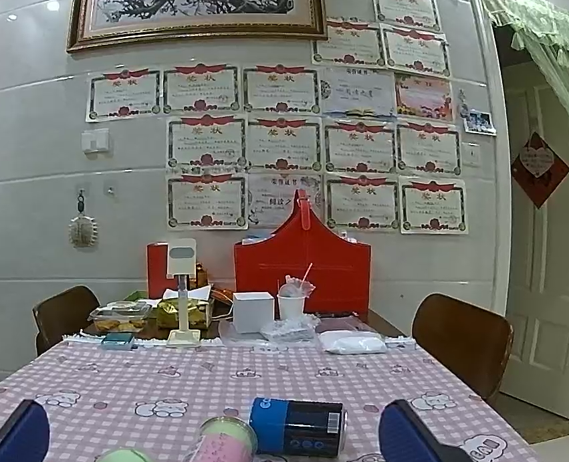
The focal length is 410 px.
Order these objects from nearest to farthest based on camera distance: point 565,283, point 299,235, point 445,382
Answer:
point 445,382
point 299,235
point 565,283

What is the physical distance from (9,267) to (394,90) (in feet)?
5.276

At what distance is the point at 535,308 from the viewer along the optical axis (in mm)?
2058

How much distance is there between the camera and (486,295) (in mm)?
1489

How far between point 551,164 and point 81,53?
2358 mm

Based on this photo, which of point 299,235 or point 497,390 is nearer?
point 497,390

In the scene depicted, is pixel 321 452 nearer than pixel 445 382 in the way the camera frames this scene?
Yes

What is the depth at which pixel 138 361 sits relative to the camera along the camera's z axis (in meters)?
0.743

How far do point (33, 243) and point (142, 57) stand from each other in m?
0.812

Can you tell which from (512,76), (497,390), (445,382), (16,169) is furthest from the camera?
(512,76)

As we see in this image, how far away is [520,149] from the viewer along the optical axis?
2.142 meters

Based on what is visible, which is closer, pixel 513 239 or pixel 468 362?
pixel 468 362

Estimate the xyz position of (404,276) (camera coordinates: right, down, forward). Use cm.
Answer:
(43.8, 15.4, 145.6)

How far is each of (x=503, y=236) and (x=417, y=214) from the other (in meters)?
0.400

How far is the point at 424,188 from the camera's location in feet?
4.781

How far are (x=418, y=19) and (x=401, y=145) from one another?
555mm

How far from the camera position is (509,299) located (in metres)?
2.237

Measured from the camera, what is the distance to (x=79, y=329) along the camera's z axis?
3.286 feet

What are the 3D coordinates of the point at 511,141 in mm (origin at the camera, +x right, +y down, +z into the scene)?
(1389, -573, 2195)

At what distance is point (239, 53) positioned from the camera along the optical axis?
4.581 feet

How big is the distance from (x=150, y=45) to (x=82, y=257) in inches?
32.66

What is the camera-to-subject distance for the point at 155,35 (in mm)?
1350

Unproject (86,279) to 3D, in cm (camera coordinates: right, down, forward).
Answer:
(-71.1, 16.6, 136.5)
